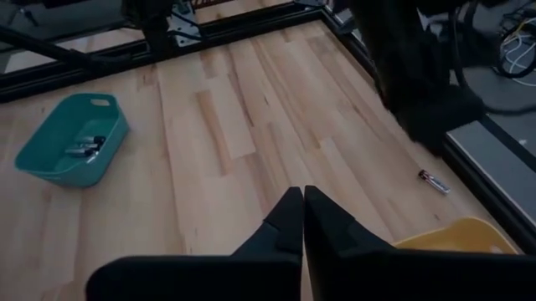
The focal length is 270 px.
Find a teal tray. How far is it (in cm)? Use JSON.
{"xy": [86, 115], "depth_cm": 47.6}
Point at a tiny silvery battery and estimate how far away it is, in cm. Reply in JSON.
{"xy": [425, 176], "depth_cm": 37.9}
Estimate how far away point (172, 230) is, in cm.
36.4
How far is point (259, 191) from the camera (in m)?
0.388
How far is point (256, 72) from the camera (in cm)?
53.8
